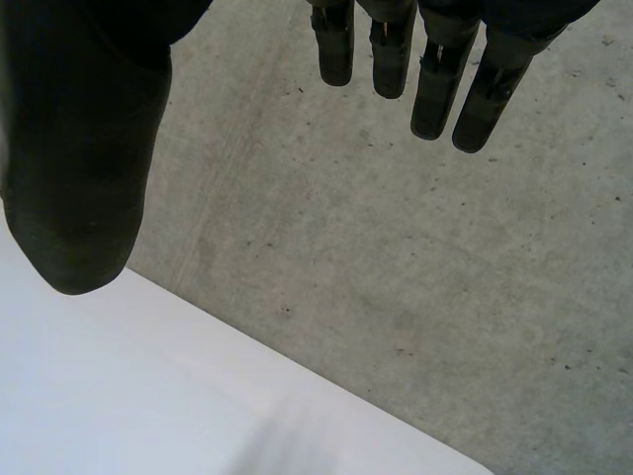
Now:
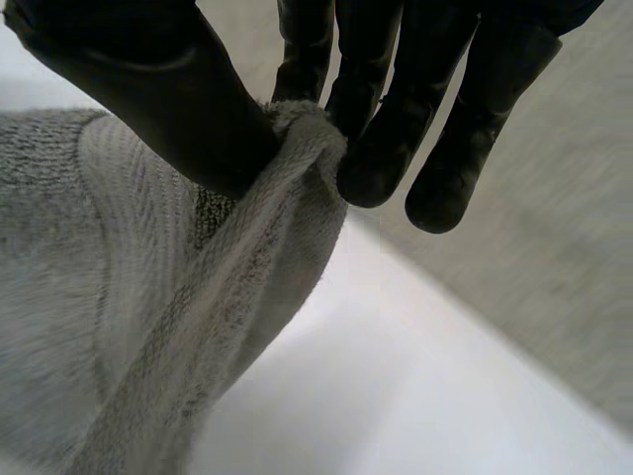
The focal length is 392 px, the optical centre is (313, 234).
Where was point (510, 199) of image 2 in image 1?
[352, 284]
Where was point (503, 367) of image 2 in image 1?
[375, 428]
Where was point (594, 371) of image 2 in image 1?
[439, 410]
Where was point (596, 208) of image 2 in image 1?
[412, 283]
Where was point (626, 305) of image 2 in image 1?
[447, 352]
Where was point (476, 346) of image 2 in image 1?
[350, 416]
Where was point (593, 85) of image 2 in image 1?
[390, 195]
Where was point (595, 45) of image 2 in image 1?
[384, 168]
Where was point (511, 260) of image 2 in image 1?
[363, 334]
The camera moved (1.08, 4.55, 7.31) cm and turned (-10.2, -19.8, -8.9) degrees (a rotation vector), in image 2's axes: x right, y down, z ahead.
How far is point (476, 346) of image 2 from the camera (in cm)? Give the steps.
Same point in image 1: (350, 416)
Lens distortion: small
With the camera's turn undone = (350, 416) rotated by (10.2, 19.8, 8.9) degrees = (464, 362)
Disparity in y = 362 - 346 = 16 px
Pixels from centre = 362 - 234 = 128 px
Depth = (focal length * move down - pixels from centre * move ahead) / disparity = (392 * 4.55 - 128 * 7.31) / 16 = (1783.6 - 935.68) / 16 = 847.92 / 16 = 53.0 cm
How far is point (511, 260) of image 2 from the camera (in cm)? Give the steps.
Same point in image 1: (363, 334)
Lens distortion: small
With the camera's turn undone = (363, 334) rotated by (10.2, 19.8, 8.9) degrees = (496, 286)
Disparity in y = 286 - 260 = 26 px
Pixels from centre = 286 - 234 = 52 px
Depth = (focal length * move down - pixels from centre * move ahead) / disparity = (392 * 4.55 - 52 * 7.31) / 26 = (1783.6 - 380.12) / 26 = 1403.48 / 26 = 54.0 cm
